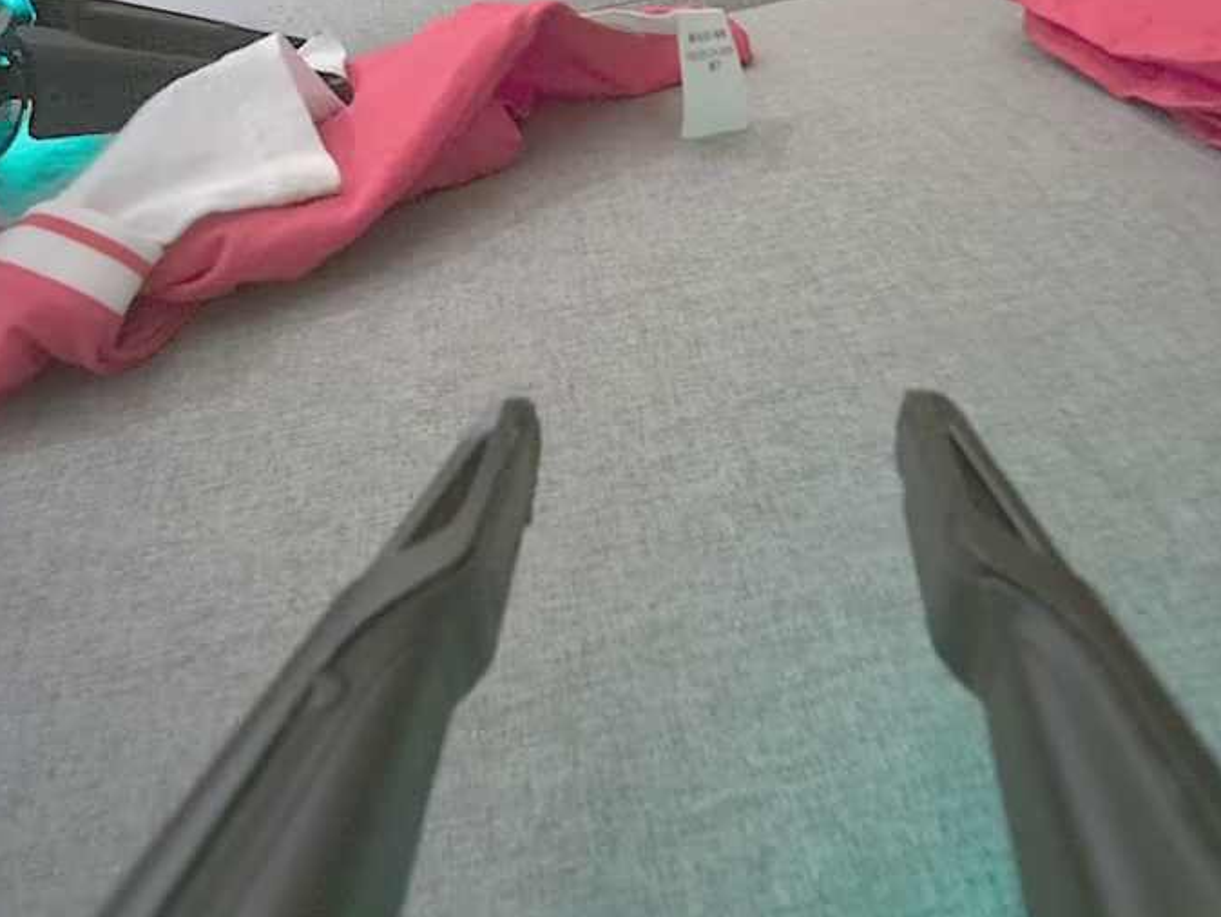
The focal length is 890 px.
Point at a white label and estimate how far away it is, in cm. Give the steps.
Pixel: (714, 93)
Edge pixels: (710, 10), (716, 133)
Span in pixels = √((716 − 710)² + (133 − 10)²) = 123 px
Real span ≈ 3.7 cm
Depth = focal length × real span ÷ span in pixels = 890 × 3.7 ÷ 123 = 26.8 cm
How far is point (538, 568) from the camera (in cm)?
15.0
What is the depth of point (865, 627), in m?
0.136
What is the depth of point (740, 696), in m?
0.130
